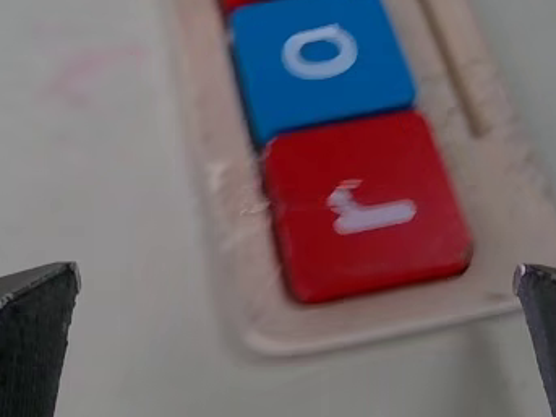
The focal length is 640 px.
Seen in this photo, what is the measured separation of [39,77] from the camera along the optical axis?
0.14m

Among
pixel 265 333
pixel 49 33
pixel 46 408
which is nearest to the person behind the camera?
pixel 46 408

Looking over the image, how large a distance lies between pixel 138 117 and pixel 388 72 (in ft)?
0.16

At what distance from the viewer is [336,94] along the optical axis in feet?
0.40

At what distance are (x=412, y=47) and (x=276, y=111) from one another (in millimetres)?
33

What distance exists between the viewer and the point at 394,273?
10.7cm

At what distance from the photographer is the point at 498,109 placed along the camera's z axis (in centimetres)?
12.3

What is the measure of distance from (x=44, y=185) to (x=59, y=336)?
4.4cm

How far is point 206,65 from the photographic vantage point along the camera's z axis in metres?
0.13

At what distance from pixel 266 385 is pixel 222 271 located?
0.02 m

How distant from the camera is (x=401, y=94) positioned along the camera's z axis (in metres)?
0.12

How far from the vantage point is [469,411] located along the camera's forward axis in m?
0.10

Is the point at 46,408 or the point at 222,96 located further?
the point at 222,96

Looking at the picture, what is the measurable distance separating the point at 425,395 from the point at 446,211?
3.1 centimetres

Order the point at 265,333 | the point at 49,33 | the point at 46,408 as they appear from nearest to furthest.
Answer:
the point at 46,408, the point at 265,333, the point at 49,33

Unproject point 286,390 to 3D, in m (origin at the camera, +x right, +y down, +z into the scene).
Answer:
(0.001, 0.030, 0.104)

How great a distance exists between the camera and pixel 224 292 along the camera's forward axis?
0.366ft

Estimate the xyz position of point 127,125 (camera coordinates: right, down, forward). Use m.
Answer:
(-0.031, -0.017, 0.129)

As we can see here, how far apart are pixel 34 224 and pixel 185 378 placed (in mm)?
43

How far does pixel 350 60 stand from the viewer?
4.90 inches

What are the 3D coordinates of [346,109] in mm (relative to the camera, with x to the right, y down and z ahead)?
(12, -18, 120)

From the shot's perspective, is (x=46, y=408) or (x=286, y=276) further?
(x=286, y=276)

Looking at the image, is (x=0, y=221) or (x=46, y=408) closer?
(x=46, y=408)
